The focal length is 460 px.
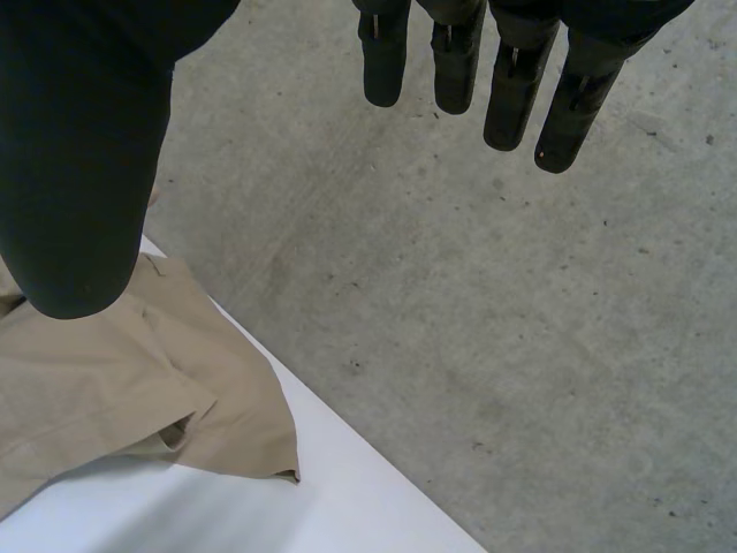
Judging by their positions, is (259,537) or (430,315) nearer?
(259,537)

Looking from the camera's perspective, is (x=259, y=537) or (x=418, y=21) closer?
(x=259, y=537)

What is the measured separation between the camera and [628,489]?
586mm

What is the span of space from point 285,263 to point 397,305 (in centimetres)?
18.4

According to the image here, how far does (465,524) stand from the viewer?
25.16 inches

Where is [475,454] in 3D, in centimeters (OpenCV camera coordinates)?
(15.5, 25.4, 63.3)

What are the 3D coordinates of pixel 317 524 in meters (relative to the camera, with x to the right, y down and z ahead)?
(-0.049, 0.263, 0.471)

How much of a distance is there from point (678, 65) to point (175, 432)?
702 millimetres

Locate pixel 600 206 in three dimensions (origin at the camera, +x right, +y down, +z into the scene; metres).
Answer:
(0.304, -0.085, 0.581)

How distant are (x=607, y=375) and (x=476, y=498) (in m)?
0.248

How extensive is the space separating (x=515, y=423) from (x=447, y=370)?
115 mm

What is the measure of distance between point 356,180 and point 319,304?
191 mm

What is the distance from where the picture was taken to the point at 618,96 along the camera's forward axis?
57.1 cm

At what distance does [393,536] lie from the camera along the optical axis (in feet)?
1.746

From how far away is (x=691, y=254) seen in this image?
55.7 cm

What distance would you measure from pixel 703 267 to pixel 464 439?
37.6cm

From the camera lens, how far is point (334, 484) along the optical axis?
1.769 feet

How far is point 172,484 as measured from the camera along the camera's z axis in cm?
39.9

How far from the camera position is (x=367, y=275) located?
26.03 inches

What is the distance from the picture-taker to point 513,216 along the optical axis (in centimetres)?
60.9

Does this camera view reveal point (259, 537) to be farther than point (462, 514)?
No
